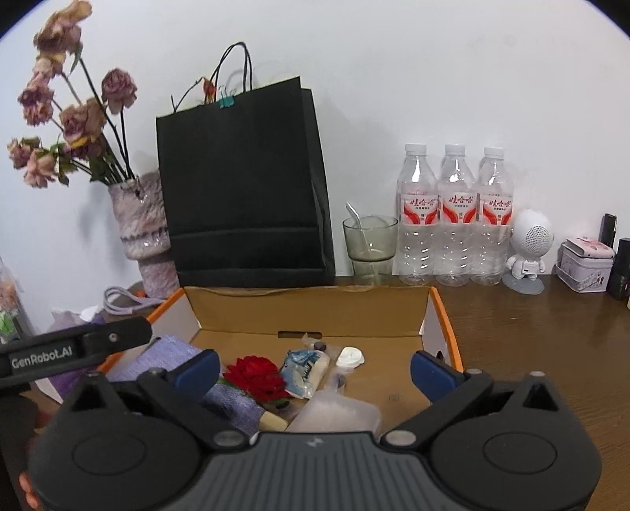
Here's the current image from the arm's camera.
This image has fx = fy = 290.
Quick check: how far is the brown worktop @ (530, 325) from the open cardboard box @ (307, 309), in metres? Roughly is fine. 0.32 metres.
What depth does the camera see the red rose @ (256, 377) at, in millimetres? 247 millimetres.
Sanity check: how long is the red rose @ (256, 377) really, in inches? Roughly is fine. 2 inches.
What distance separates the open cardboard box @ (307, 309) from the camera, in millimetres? 359 millimetres.
